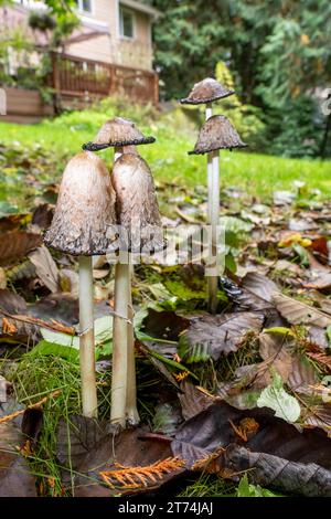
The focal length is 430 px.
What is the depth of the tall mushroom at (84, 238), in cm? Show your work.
Opposite edges: (109, 172), (82, 413)
True span ≈ 13.9 cm
Span in the image = √((109 - 82)² + (413 - 172)²) = 243 px
Distance = focal length × true span / span in the image = 430 × 13.9 / 243 = 24.6 cm
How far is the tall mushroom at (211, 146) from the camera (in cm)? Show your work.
Opposite edges: (240, 136), (208, 307)
True span ≈ 16.8 cm
Span in the image = √((240 - 208)² + (307 - 136)²) = 174 px
Distance = focal length × true span / span in the image = 430 × 16.8 / 174 = 41.5 cm
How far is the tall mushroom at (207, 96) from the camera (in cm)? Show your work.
Opposite edges: (225, 85), (209, 309)
True span ≈ 22.7 cm
Span in the image = √((225 - 209)² + (309 - 85)²) = 225 px
Distance = focal length × true span / span in the image = 430 × 22.7 / 225 = 43.4 cm
